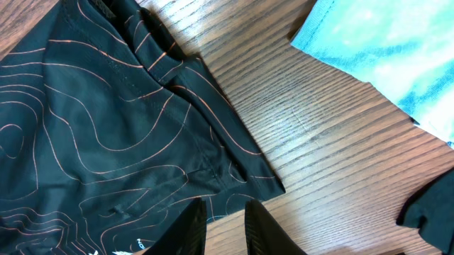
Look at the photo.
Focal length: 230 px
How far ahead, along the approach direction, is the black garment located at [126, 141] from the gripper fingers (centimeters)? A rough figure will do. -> 8
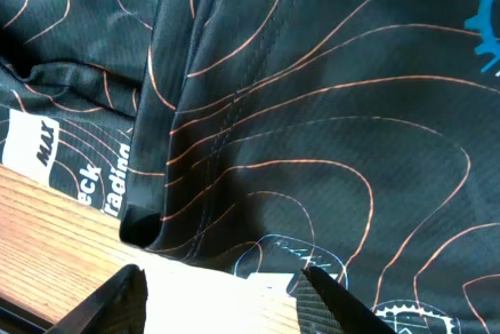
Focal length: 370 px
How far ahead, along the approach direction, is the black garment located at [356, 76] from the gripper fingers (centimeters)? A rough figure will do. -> 3
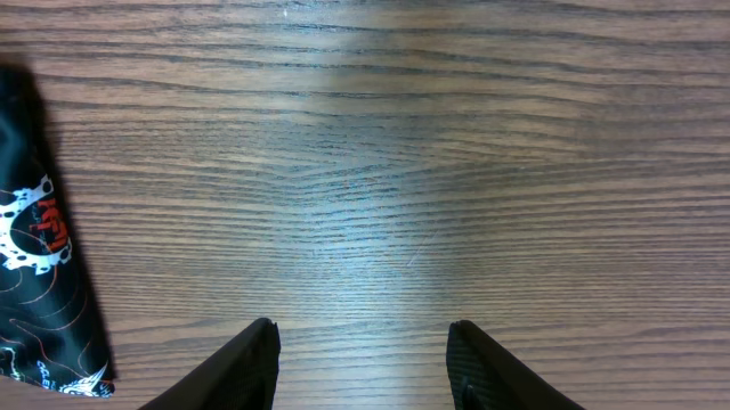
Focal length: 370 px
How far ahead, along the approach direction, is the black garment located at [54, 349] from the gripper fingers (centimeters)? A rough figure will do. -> 7
